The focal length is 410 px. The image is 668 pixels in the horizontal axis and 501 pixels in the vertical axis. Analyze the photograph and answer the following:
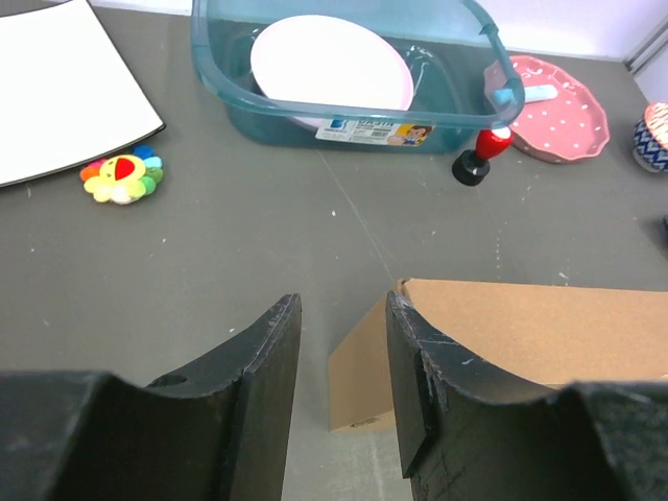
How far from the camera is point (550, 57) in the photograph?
679 mm

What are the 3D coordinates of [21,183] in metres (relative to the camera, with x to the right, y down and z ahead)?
(-0.291, -0.062, 0.369)

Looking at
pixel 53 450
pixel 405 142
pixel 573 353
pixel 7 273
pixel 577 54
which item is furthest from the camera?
pixel 577 54

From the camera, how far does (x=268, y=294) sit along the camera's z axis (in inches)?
14.75

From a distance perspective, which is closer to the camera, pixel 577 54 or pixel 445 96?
pixel 445 96

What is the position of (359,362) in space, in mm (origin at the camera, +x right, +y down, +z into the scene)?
(13, 74, 270)

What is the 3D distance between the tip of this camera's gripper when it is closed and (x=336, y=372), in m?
0.195

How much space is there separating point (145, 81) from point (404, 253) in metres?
0.346

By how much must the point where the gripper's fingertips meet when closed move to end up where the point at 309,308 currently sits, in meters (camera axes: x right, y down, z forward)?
(-0.028, 0.034, 0.228)

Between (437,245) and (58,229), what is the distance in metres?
0.366

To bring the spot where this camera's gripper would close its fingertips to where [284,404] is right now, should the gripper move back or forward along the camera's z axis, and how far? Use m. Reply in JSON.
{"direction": "back", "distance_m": 0.039}

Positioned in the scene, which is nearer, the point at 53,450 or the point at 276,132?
the point at 53,450

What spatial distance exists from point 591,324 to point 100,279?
364 millimetres

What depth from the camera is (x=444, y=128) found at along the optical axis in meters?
0.443

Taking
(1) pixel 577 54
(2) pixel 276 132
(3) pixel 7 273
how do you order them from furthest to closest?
(1) pixel 577 54
(2) pixel 276 132
(3) pixel 7 273

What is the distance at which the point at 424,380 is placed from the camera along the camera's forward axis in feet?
0.259

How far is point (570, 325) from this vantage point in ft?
0.697

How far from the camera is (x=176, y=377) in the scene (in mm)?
75

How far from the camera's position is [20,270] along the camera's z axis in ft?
1.098

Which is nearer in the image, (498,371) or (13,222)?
(498,371)

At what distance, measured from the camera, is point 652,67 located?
0.740 meters

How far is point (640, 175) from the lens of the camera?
1.906 ft

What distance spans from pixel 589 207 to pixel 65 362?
59.7 cm

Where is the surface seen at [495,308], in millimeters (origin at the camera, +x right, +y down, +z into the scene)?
(79, 29, 206)

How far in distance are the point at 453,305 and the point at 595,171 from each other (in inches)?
19.25

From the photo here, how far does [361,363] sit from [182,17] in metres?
0.497

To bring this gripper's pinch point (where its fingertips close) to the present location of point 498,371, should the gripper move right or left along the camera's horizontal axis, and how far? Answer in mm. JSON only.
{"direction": "right", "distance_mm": 30}
